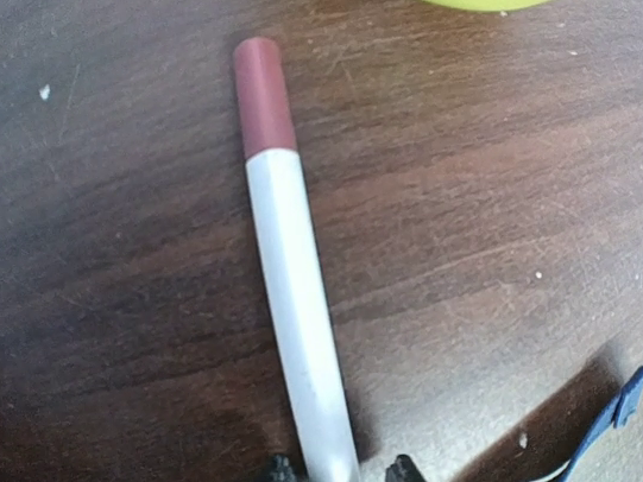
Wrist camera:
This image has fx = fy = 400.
(1) distance from camera to the red-capped marker at (288, 302)? Answer in mm. A rough figure will do.
Solution: 88
(2) distance from camera to point (493, 146)? Answer in mm. A rough figure will do.
Solution: 107
(3) distance from camera to point (311, 21)? Answer in mm. A rough figure will do.
Solution: 102
(4) distance from camera to point (41, 399)? Answer in mm. A rough figure will do.
Solution: 86
(5) distance from camera to point (585, 160)? Answer in mm. A rough figure will do.
Solution: 113
